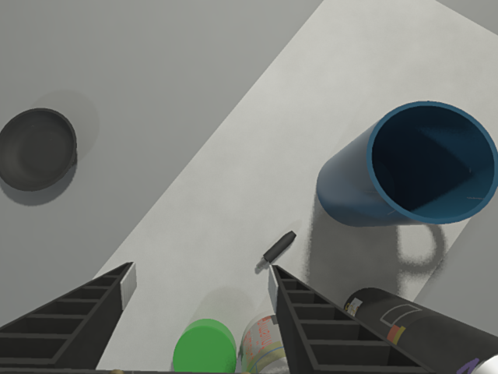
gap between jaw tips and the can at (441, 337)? 4.9 inches
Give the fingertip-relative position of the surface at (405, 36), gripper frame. right by 7.8 inches, up by 6.6 inches and forward by 6.8 inches
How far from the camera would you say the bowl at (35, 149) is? 10.9 inches
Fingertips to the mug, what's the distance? 7.6 inches
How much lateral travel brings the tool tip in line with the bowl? left by 7.3 inches
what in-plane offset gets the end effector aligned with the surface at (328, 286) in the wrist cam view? right by 4.2 inches and down by 2.4 inches
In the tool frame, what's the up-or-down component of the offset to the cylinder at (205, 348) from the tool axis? down by 3.9 inches
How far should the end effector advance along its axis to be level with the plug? 3.5 inches
